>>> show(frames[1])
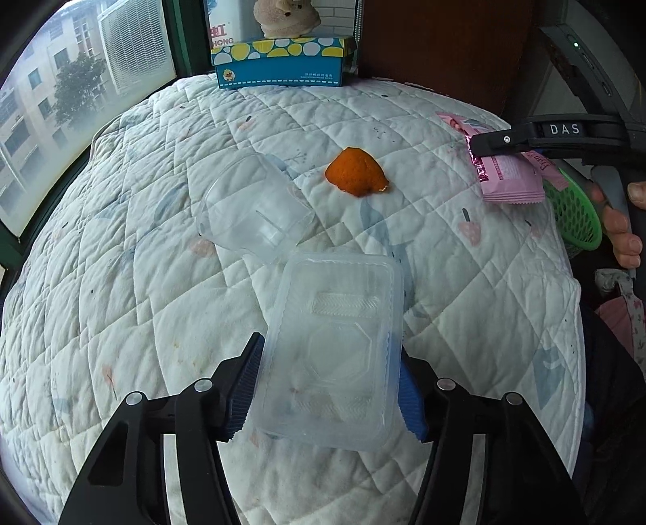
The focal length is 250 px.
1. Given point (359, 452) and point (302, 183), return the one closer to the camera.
Point (359, 452)
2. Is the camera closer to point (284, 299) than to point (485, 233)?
Yes
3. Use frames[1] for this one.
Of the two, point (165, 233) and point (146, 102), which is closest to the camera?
Point (165, 233)
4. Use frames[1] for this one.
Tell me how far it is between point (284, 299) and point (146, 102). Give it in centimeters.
Around 55.0 centimeters
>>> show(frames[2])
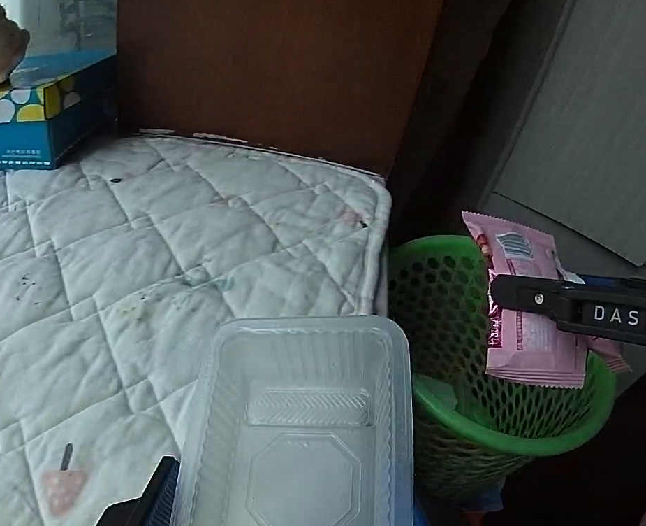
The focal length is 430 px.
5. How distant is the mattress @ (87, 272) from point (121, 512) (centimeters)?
Around 22.4 centimeters
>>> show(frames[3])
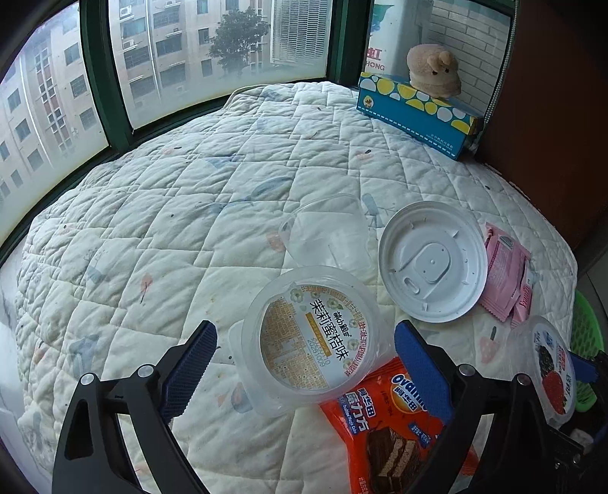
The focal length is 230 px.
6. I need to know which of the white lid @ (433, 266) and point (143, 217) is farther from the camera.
Point (143, 217)
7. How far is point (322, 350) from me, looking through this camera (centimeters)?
Around 11.3 centimeters
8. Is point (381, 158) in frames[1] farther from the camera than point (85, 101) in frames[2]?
No
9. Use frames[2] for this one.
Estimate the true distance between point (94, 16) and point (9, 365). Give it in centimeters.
Around 100.3 centimeters
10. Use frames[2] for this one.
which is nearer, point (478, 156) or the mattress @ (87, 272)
The mattress @ (87, 272)
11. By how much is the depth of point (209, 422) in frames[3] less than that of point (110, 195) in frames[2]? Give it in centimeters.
21.6 centimeters
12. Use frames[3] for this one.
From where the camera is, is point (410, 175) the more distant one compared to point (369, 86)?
No
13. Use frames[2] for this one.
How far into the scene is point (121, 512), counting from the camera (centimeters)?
Around 7.5 centimeters
